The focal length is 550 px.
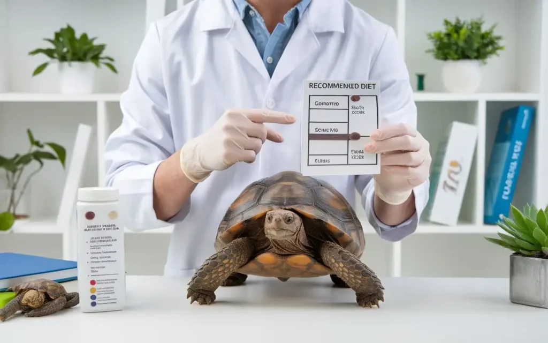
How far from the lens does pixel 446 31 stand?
201 cm

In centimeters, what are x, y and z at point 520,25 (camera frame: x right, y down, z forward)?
(96, -56, 214)

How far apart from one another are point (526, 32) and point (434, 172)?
64 centimetres

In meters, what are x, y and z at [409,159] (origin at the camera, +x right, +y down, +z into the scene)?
(0.25, -0.02, 1.00)

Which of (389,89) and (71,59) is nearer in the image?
(389,89)

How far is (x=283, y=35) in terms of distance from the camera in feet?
4.42

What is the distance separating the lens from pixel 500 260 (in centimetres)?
226

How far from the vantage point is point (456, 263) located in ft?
7.44

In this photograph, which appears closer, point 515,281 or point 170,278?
point 515,281

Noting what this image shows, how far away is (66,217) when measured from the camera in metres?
1.98

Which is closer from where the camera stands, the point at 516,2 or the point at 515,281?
the point at 515,281

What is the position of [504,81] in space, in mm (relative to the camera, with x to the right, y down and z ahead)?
(915, -358, 2188)

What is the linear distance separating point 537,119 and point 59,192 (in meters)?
1.84

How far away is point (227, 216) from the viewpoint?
1.03m

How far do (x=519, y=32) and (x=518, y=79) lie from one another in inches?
7.1

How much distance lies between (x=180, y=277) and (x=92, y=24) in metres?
1.43

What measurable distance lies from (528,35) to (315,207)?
4.92 feet

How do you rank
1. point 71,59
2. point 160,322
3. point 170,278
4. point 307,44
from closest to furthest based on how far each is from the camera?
point 160,322 → point 170,278 → point 307,44 → point 71,59

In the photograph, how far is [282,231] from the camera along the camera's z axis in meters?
0.90

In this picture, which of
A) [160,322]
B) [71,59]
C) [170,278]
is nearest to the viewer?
[160,322]

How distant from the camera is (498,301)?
909 mm

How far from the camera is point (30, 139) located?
2.05 m

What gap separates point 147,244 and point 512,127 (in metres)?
1.48
